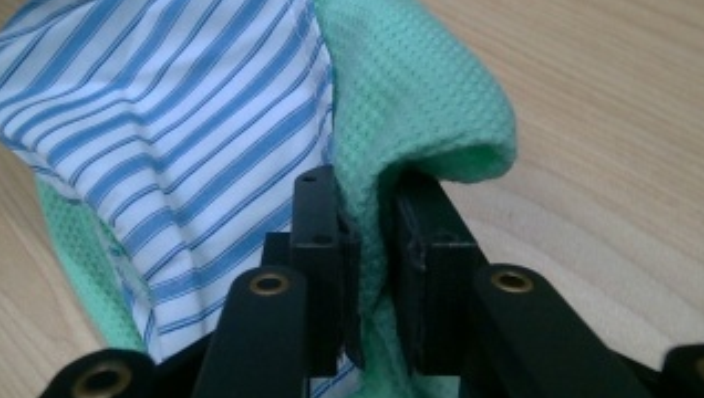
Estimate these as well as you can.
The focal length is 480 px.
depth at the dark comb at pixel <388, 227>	not visible
blue-and-white striped cloth pixel	<153, 129>
